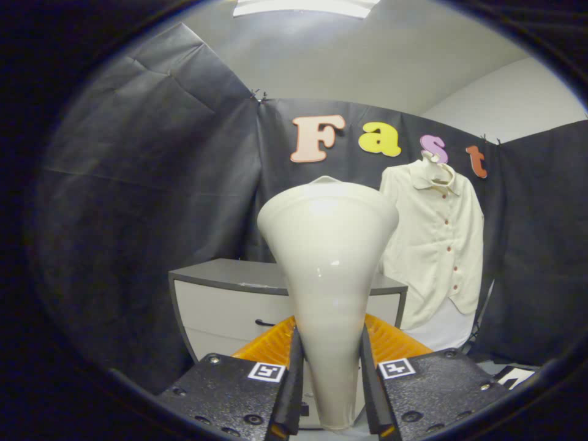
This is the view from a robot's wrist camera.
Is it the case that the pale cabinet seen at x=230, y=306 lies farther from the camera than the steamer seen at x=328, y=257? Answer yes or no.
Answer:
yes
When you look at this photo, can you tell me which of the two, the cream shirt seen at x=441, y=245 or the spot at x=259, y=105, is positioned farther away from the camera that took it?
Answer:
the spot at x=259, y=105
How far are the spot at x=266, y=325 and the steamer seen at x=328, y=257 from each other, in centimeters?
Answer:
about 33.7 cm
What's the distance between the pale cabinet seen at x=230, y=306 and the spot at x=342, y=353, in centimeters?
Answer:
about 33.6 cm
Distance of the spot at x=304, y=177 from the lens, in centimeters?
Answer:
about 87.8 cm
please estimate depth for the spot at x=266, y=325
Measure in centimeters.
Answer:
about 35.3 cm
Compared to the spot at x=195, y=196, how much farther from the lens is the spot at x=496, y=194, in centimeters?
Answer:
about 12.7 cm
Camera-to-spot at x=331, y=323 range, in centimeters?
Answer:
about 9.9 cm
